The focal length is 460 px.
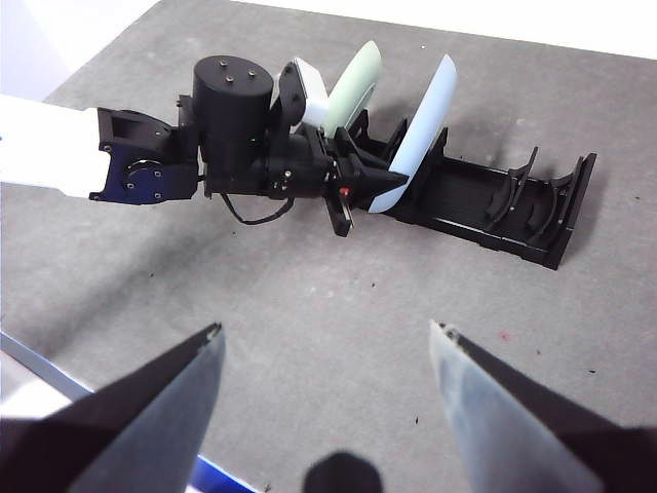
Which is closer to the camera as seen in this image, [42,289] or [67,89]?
[42,289]

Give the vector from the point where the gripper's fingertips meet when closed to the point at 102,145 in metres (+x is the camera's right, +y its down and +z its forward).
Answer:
(-0.177, -0.101, 0.218)

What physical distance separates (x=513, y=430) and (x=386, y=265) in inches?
19.31

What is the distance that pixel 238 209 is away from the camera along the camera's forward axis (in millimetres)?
667

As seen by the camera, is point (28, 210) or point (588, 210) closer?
point (588, 210)

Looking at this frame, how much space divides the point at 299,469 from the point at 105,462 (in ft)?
1.43

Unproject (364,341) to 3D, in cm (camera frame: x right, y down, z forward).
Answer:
(3.2, 11.0, 52.8)

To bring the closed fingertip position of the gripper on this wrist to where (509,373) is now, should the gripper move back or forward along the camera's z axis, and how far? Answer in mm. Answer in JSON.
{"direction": "back", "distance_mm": 33}

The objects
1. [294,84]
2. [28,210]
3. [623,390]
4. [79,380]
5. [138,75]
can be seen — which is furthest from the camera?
[138,75]

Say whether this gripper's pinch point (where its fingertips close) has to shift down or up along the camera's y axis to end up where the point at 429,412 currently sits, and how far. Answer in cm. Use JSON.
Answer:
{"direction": "down", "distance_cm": 14.6}

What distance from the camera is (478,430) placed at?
0.10m

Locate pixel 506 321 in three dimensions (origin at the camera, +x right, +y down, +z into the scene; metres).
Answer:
(0.189, 0.086, 0.516)

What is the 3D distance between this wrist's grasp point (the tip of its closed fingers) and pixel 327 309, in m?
0.43

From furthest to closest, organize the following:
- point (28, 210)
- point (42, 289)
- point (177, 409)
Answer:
point (28, 210)
point (42, 289)
point (177, 409)

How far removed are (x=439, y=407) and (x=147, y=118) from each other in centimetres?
39.1

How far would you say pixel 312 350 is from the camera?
531mm

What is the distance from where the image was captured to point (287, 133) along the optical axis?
0.40m

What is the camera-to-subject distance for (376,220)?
620 mm

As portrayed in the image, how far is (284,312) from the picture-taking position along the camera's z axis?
56.4cm

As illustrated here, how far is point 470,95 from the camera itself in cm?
72.2

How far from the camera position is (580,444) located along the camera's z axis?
7.2cm

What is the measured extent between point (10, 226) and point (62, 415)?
784 mm

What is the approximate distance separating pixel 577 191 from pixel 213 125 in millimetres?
387

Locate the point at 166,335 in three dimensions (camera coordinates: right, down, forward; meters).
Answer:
(-0.209, 0.111, 0.570)

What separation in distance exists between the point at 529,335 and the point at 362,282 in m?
0.20

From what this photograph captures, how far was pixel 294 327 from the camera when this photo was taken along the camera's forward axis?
551 millimetres
